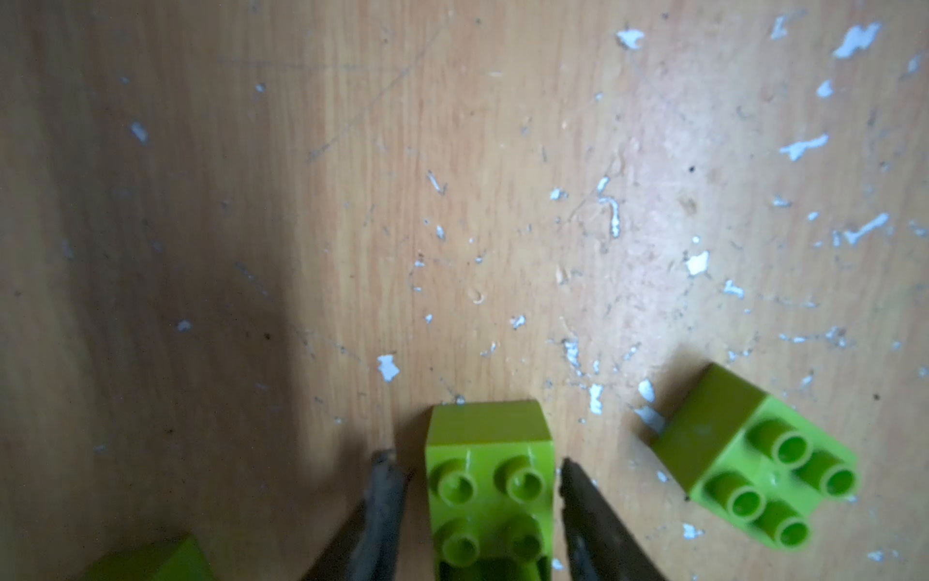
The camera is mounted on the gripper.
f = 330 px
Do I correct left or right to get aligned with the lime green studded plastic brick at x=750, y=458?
Looks like right.
